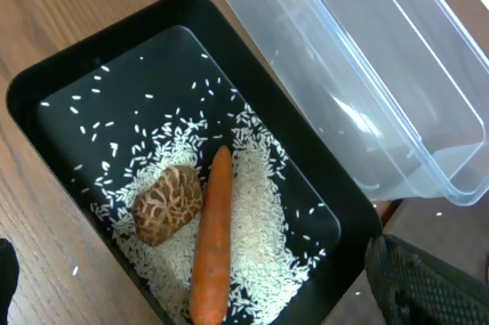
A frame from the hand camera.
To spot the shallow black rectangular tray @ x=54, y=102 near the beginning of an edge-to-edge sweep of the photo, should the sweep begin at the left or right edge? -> left
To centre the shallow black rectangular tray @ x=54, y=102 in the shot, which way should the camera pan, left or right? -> left
